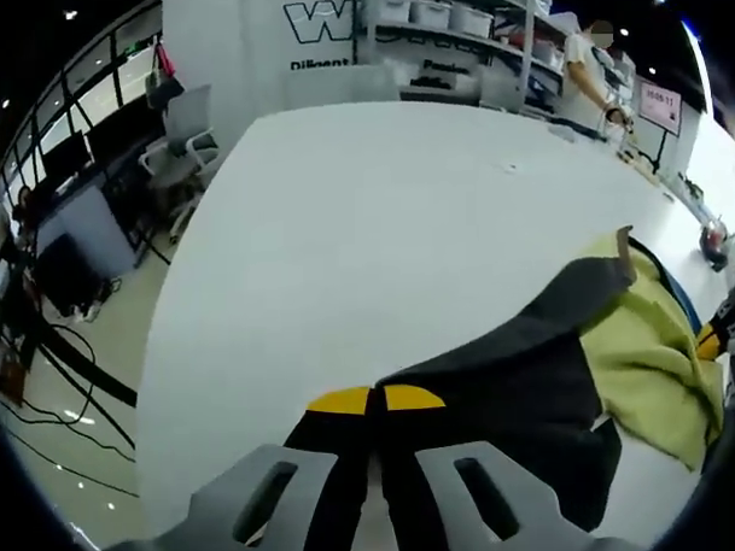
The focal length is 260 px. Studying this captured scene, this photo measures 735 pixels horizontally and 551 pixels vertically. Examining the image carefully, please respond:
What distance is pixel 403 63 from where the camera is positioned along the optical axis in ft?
5.041

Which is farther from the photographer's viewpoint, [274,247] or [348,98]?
[348,98]

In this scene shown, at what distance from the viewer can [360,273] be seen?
0.194m

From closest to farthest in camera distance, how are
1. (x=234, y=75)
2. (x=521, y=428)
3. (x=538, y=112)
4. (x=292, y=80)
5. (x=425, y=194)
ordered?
(x=521, y=428) < (x=425, y=194) < (x=292, y=80) < (x=234, y=75) < (x=538, y=112)

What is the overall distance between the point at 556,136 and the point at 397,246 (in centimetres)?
91.3

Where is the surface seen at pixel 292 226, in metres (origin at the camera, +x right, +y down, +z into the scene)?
(-0.072, -0.048, 0.237)

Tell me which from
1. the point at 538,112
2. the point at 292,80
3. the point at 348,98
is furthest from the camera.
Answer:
the point at 538,112

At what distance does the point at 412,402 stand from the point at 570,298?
160mm

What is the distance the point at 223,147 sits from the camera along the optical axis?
5.771 feet

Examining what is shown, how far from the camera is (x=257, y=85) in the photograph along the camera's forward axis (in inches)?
62.94

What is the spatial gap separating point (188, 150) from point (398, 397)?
1617 mm

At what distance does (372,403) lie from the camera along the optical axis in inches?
3.66

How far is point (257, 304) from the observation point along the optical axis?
0.175 m

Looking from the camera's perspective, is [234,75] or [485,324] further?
[234,75]

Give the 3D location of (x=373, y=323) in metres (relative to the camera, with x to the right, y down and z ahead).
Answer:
(0.004, 0.031, 0.164)

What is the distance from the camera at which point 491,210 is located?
255 mm

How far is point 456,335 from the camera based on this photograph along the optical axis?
0.510ft

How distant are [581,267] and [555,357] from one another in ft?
0.341

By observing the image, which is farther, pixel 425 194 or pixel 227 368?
pixel 425 194

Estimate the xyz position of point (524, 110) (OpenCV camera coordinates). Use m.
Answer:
(1.435, -1.505, 1.645)

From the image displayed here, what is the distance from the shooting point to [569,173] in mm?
374

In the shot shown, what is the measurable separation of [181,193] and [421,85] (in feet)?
6.756

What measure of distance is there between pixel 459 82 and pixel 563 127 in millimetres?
1414
